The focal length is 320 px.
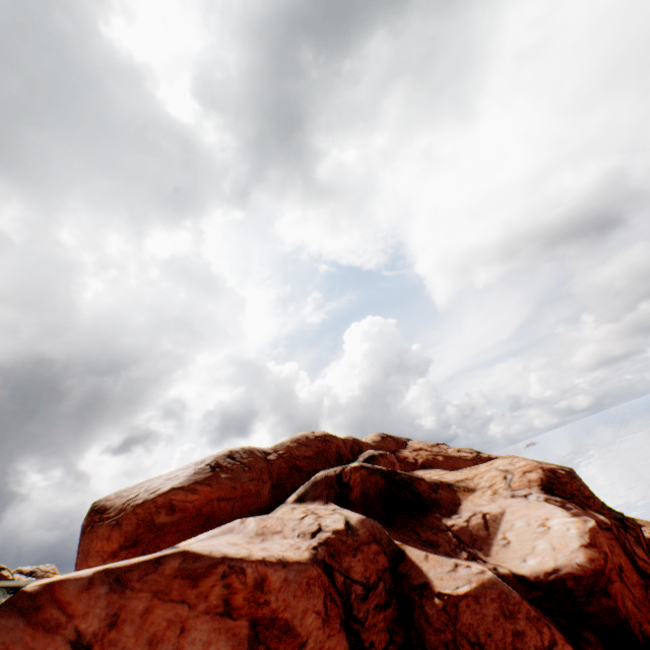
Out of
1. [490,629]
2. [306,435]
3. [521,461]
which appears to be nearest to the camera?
[490,629]

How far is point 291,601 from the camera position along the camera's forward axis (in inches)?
456

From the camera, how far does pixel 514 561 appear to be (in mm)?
15711

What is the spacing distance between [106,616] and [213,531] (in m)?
7.32

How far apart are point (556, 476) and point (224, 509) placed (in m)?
22.2

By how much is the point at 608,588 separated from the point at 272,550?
14.2 m

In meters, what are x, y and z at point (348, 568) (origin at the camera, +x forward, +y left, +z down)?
(14.38, -1.06, 10.76)

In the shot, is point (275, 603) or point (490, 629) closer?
point (275, 603)

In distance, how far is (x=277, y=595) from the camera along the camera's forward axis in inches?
450

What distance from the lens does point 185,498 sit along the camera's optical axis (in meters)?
20.3

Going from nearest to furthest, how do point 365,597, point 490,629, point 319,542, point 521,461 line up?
point 490,629 → point 365,597 → point 319,542 → point 521,461

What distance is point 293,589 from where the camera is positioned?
1185cm

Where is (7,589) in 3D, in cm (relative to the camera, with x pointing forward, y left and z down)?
(4966, 4849, 4042)

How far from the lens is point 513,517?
18484 millimetres

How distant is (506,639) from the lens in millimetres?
11852

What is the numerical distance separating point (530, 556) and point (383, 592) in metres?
7.47

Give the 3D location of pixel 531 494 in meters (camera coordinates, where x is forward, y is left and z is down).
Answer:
(20.16, -12.82, 10.49)

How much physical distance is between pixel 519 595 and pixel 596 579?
3581 mm

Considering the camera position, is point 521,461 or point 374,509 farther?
point 521,461

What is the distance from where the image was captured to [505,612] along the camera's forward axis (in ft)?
40.8

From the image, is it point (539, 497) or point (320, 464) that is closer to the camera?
point (539, 497)

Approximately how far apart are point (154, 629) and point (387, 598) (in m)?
9.09

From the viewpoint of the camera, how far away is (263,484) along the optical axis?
2395 centimetres
